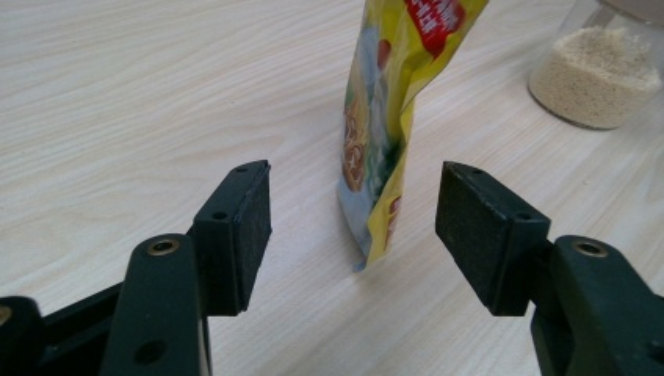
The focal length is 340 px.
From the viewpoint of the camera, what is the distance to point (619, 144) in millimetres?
244

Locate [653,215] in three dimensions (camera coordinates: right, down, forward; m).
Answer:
(0.196, 0.016, 0.206)

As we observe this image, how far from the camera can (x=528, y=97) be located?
0.887 ft

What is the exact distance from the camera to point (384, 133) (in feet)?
0.33

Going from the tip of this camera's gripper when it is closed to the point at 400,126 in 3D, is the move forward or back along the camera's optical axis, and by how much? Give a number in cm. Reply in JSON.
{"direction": "back", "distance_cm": 1.8}

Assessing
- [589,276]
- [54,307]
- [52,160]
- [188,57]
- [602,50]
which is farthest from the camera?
[188,57]

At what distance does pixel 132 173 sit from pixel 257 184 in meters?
0.13

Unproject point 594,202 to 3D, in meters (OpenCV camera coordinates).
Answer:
(0.161, 0.009, 0.207)

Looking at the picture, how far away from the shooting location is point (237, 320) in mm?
146

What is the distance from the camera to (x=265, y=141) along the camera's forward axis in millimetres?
213

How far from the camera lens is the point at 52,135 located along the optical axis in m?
0.20

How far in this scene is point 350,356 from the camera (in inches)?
5.55

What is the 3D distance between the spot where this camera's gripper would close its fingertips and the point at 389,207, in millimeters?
20

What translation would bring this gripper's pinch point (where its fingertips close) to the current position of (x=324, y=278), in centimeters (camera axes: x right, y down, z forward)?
(-1.3, 4.1, 5.0)

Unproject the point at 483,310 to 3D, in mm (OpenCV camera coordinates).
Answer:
(71, 57, 158)

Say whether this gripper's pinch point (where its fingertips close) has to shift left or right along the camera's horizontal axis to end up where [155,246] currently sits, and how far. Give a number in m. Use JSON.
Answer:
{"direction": "left", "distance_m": 0.047}

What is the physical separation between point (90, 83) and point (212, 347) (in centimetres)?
20.1

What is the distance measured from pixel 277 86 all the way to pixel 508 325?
0.670ft

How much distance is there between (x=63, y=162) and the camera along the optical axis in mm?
188

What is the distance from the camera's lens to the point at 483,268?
0.278 ft

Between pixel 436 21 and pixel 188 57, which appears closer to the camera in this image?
pixel 436 21

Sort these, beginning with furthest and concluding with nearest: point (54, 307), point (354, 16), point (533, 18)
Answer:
1. point (533, 18)
2. point (354, 16)
3. point (54, 307)

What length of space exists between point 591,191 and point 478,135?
0.08 metres

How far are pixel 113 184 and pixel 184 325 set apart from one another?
16.2 centimetres

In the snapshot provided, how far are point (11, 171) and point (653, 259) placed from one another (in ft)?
1.16

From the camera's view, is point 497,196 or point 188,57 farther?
point 188,57
